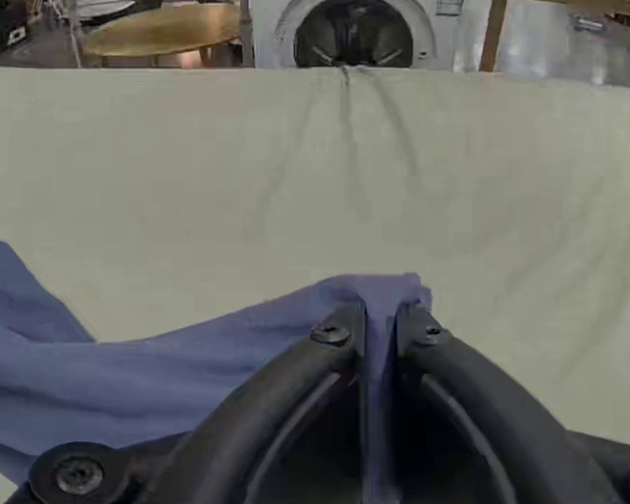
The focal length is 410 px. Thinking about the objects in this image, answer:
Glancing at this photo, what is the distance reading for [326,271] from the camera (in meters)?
0.368

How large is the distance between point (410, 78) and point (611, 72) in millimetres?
2682

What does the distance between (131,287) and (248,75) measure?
50.0cm

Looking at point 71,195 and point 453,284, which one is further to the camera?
point 71,195

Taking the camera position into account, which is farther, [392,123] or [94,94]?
[94,94]

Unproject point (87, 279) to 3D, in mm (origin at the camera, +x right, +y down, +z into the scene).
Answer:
(-214, 38, 363)

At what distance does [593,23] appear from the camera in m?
3.078

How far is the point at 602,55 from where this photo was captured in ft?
8.231

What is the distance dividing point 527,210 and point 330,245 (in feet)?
0.716

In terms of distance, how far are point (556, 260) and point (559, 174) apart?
0.163 meters

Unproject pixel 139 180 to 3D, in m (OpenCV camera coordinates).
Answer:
(-0.212, -0.075, 0.471)

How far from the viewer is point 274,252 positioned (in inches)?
15.28

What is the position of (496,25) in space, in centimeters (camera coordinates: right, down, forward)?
(51.4, -62.4, 96.2)

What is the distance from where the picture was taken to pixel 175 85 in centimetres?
68.4

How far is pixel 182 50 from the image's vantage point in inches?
48.12

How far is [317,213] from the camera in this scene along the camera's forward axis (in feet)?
1.389

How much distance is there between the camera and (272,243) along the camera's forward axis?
39.5cm

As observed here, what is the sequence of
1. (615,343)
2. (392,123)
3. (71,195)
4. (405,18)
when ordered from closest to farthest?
(615,343)
(71,195)
(392,123)
(405,18)

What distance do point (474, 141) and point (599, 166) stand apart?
181mm

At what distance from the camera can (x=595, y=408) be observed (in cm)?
25.2

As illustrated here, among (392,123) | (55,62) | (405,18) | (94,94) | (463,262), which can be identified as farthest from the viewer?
(55,62)

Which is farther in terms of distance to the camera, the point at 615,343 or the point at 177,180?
the point at 177,180

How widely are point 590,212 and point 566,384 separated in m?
0.231
